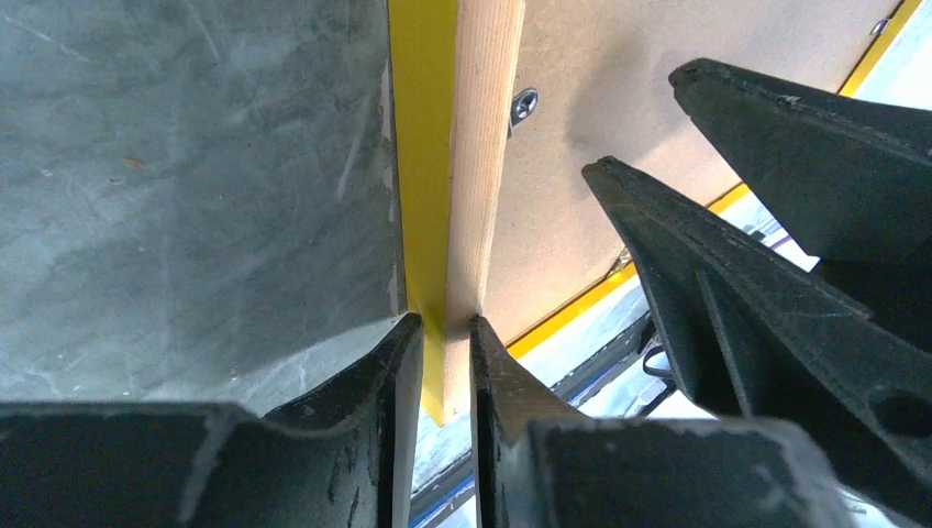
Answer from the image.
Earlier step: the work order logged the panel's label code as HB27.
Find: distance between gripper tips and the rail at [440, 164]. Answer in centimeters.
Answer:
6.4 cm
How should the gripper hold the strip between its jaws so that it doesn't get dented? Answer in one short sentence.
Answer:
Close the jaws squarely on its sides with gentle, even pressure.
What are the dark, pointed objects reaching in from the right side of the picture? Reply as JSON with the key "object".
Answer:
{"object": "black gripper fingers"}
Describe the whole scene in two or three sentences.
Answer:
A black gripper reaches down to a pale wooden strip with a yellow face running alongside it. To the left is a scuffed dark grey surface, and to the right is a tan panel with yellow edging and metal fittings. Another pair of black, pointed fingers comes in from the right, and cables show in the background.
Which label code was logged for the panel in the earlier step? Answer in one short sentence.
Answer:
The logged label code was HB27.
